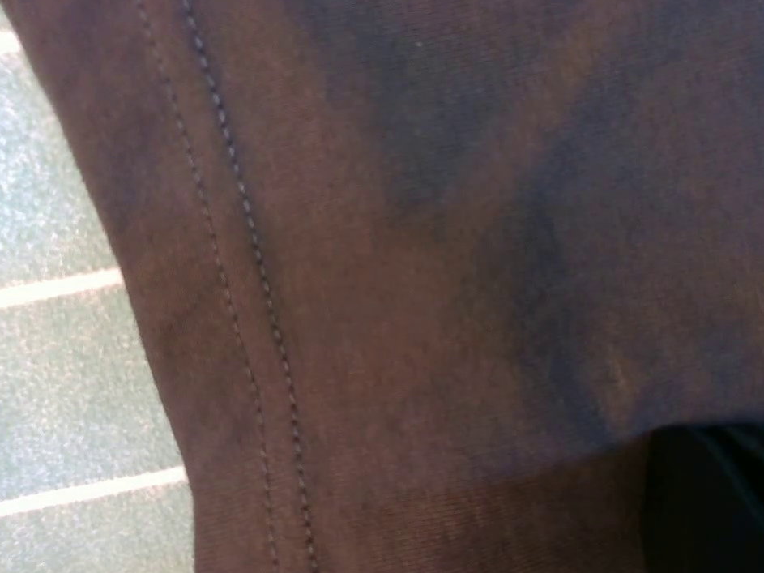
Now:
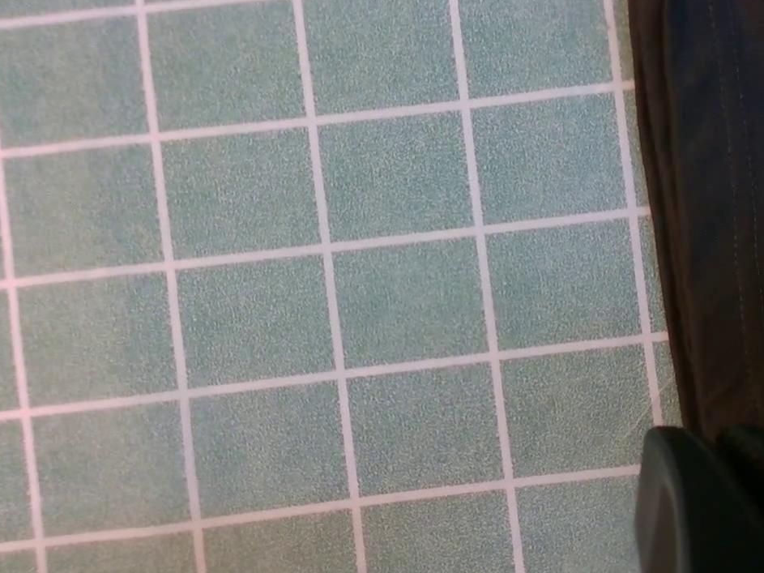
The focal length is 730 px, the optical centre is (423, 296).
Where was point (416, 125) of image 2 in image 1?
out of view
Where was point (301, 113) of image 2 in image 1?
out of view
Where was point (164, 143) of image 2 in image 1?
out of view
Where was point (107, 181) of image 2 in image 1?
out of view
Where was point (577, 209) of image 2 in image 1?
out of view
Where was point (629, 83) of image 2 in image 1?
out of view
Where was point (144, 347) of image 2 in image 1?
out of view
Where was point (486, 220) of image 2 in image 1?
out of view
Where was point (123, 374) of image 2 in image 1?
out of view
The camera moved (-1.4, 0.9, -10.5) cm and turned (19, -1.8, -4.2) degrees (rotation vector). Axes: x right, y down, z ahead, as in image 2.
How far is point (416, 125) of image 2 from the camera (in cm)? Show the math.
Same point in image 1: out of view, so can't triangulate
Depth by eye: about 22.9 cm
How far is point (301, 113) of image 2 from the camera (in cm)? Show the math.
Same point in image 1: out of view, so can't triangulate
Depth by eye: about 22.8 cm
